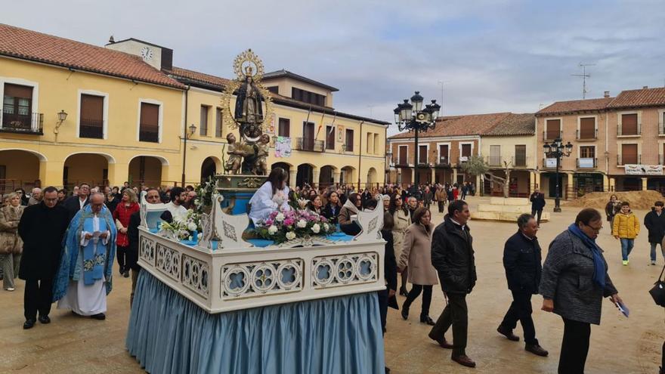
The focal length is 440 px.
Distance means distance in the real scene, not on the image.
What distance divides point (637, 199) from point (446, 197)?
44.2 ft

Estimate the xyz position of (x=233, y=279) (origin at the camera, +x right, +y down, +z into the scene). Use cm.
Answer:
(-72, 68, 320)

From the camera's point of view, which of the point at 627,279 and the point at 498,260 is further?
the point at 498,260

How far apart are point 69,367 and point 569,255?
4.84 metres

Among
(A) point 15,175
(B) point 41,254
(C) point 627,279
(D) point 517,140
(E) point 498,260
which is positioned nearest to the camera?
(B) point 41,254

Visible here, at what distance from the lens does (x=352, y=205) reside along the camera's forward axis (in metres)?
5.46

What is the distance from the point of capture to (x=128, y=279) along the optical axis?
817 cm

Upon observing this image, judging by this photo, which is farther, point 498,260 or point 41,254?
point 498,260

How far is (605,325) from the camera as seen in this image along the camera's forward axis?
602cm

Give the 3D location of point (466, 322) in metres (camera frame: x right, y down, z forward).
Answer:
(1.41, 1.42, 4.57)

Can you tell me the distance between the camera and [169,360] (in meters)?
3.74

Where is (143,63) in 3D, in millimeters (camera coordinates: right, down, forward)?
(-11138, -7321, 25750)

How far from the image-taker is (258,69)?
19.2ft

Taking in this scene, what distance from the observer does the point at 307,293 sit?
11.4 ft

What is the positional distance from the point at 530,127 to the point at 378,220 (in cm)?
4546

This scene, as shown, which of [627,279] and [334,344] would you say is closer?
[334,344]

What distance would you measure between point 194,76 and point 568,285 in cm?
2815

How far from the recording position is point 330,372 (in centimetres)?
361

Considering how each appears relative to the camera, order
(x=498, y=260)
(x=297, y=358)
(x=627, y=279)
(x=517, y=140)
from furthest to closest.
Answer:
(x=517, y=140) → (x=498, y=260) → (x=627, y=279) → (x=297, y=358)

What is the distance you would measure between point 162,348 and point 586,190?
44.4 m

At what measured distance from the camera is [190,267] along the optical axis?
3.46 meters

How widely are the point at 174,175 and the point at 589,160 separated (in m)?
35.9

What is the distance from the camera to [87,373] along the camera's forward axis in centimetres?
418
